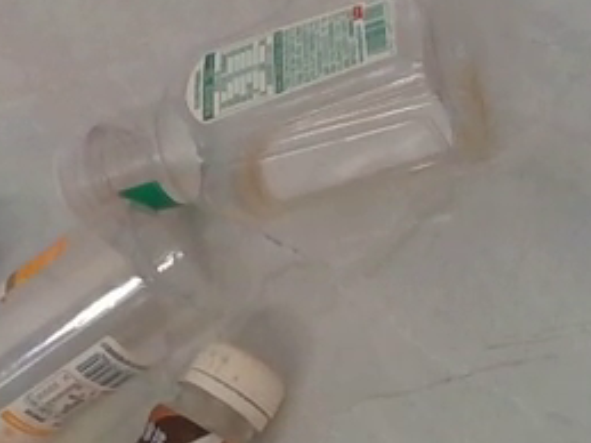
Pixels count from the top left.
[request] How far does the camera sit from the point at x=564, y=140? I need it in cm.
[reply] 30.9
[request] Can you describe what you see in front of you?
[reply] Several clear plastic bottles with labels are lying on a pale, slightly marked surface, and one at the bottom has its cap on.
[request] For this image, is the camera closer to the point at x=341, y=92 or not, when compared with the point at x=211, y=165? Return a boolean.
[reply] True
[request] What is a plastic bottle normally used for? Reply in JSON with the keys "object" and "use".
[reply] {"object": "plastic bottle", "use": "holding liquids"}
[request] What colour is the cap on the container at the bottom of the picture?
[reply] White
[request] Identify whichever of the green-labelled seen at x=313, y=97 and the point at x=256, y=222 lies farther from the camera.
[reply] point at x=256, y=222
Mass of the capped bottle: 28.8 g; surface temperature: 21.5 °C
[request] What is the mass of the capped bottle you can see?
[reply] 28.8 g
